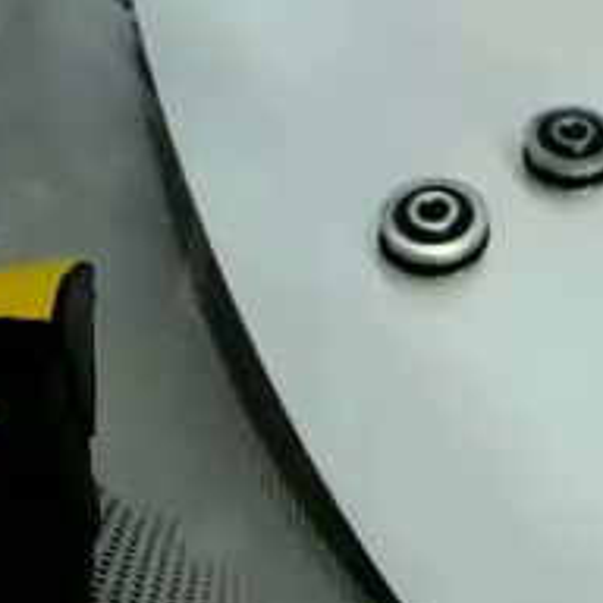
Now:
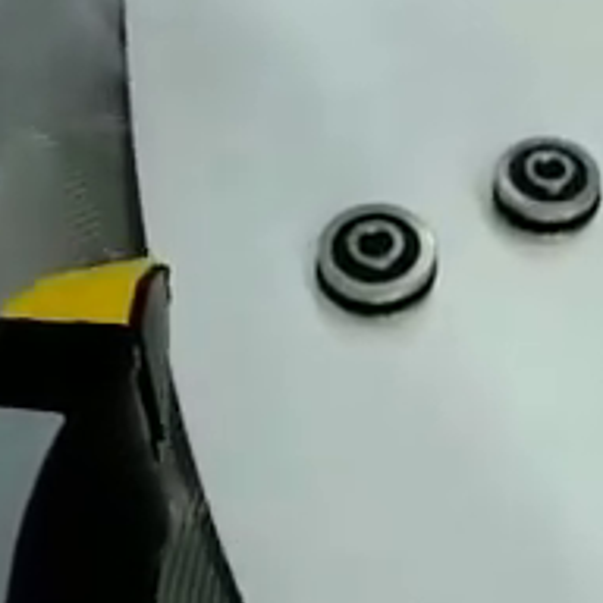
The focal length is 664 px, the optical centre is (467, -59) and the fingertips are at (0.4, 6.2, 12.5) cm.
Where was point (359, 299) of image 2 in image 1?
[423, 262]
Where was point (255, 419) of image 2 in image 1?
[345, 383]
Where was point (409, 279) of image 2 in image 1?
[466, 241]
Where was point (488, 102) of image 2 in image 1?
[501, 80]
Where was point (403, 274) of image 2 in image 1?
[460, 237]
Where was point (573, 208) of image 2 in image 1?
[597, 164]
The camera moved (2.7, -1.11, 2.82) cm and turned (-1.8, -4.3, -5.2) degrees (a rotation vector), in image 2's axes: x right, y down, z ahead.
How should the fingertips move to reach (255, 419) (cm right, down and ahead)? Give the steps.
In image 1: (345, 383)
Lens distortion: too large to triangulate
Depth by eye: about 16.4 cm
Right of the camera: about -6.8 cm
Down from the camera: about 15.3 cm
From the fingertips = (right, down, depth) - fingertips = (-6.8, 15.3, 16.4) - (0.4, 6.2, 12.5) = (-7.2, 9.1, 3.9) cm
If I closed now, would that point be between the fingertips? no
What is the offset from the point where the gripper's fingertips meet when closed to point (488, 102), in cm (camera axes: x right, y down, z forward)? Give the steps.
In image 1: (501, 80)
Lens distortion: small
Corrected for the turn = (501, 80) rotated by (1.8, 4.3, 5.2) degrees = (539, 64)
Parallax in x = 539 - 488 = 51 px
Pixels from centre = 539 - 467 = 72 px
Depth = (focal length * move right - pixels from centre * move ahead) / parallax = (664 * 2.7 - 72 * 2.82) / 51 = (1792.8 - 203.04) / 51 = 1589.76 / 51 = 31.2 cm
Right of the camera = (x - centre x) * depth / focal length = (488 - 467) * 31.2 / 664 = 1.0 cm
Down from the camera = (y - centre y) * depth / focal length = (102 - (-59)) * 31.2 / 664 = 7.6 cm
From the fingertips = (right, down, depth) - fingertips = (1.0, 7.6, 31.2) - (0.4, 6.2, 12.5) = (0.6, 1.4, 18.7) cm
If I closed now, would that point be between the fingertips? no
